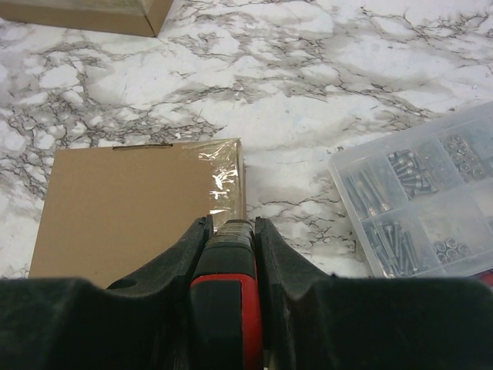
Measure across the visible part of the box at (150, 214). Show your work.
Real span ≈ 18.8 cm
Opposite edges: (40, 221), (245, 208)
Span in pixels = √((245 − 40)² + (221 − 208)²) = 205 px
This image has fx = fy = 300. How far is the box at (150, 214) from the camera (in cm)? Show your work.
Depth = focal length × real span / span in pixels = 300 × 18.8 / 205 = 27.5 cm
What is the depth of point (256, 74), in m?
0.37
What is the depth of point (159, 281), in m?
0.07
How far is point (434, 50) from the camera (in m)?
0.36
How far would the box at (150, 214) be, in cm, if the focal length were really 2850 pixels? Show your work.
Depth = focal length × real span / span in pixels = 2850 × 18.8 / 205 = 261.4 cm
